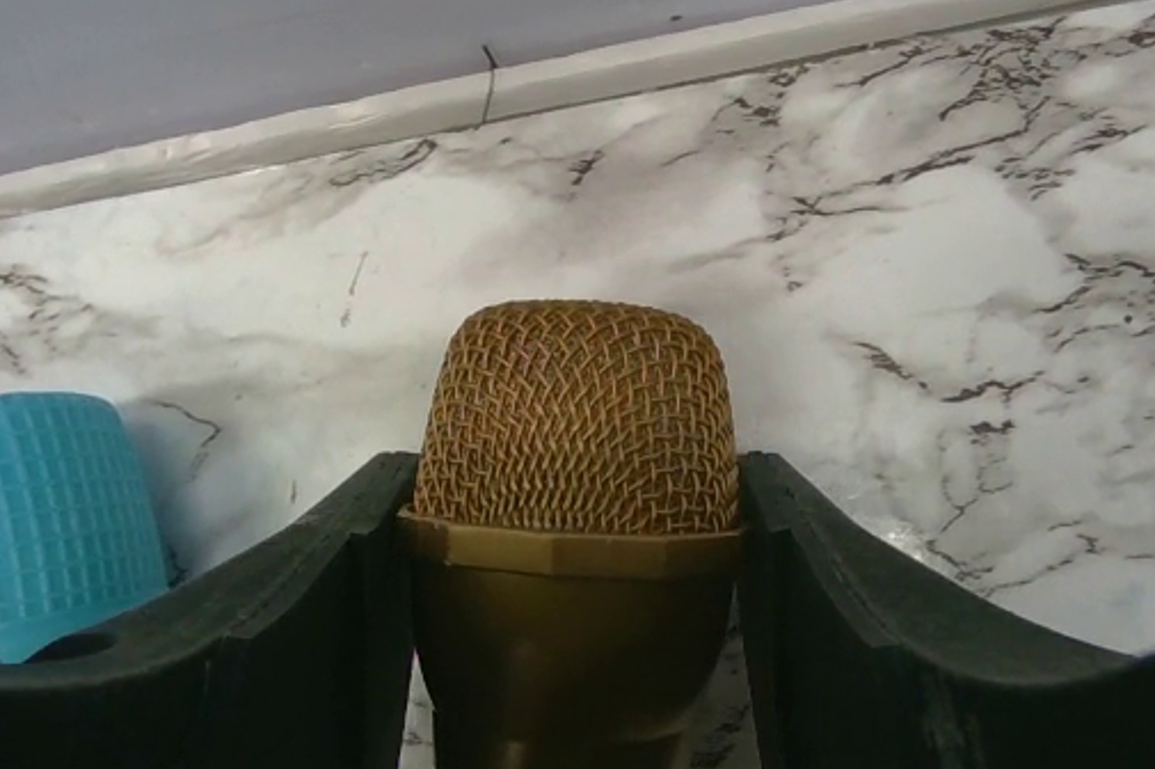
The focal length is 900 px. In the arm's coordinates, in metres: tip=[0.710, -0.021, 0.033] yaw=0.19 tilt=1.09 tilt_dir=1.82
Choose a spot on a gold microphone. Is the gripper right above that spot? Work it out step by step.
Gold microphone: pixel (572, 518)
Where the gripper would land: (584, 476)
Gap right in the image ≈ 0.004 m
Gap up in the image ≈ -0.008 m
Image right, in the arm's axes = (cos(yaw), sin(yaw)) = (cos(0.19), sin(0.19)) = (0.982, 0.189)
Image up, in the arm's axes = (-sin(yaw), cos(yaw)) = (-0.189, 0.982)
Move = gap right · image right + gap up · image up = 0.004 · (0.982, 0.189) + (-0.008) · (-0.189, 0.982) = (0.005, -0.007) m
Goal = tip + move = (0.710, -0.021) + (0.005, -0.007) = (0.715, -0.028) m
Length of the move = √(0.005² + (-0.007)²) = 0.009 m
Lined up (within 0.02 m)? 0.009 < 0.02, so yes
